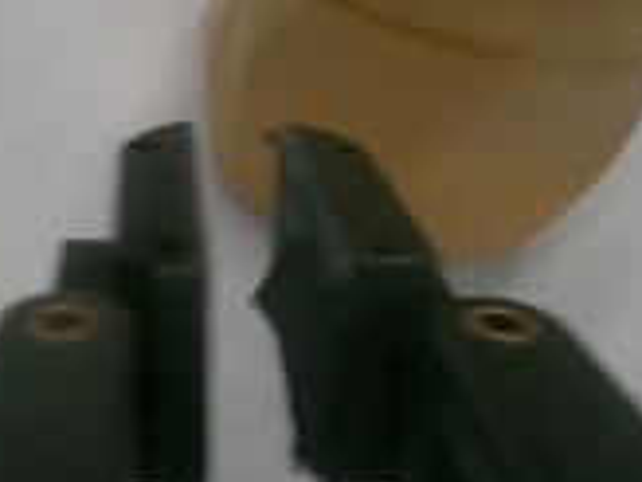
- Could you tell me how far apart the spot at pixel (154,37) and the spot at pixel (491,123) really are?
- Best guess: 7.9 cm.
- Between the spot at pixel (546,139) and the spot at pixel (25,444), what's closest to the camera?
- The spot at pixel (25,444) is closer.
- So how far is the spot at pixel (546,139) from the spot at pixel (21,382)?
- Roughly 8.2 cm in a straight line.
- Is the spot at pixel (21,382) nearer to the point the photo was taken from than the spot at pixel (154,37)? Yes or no?
- Yes.
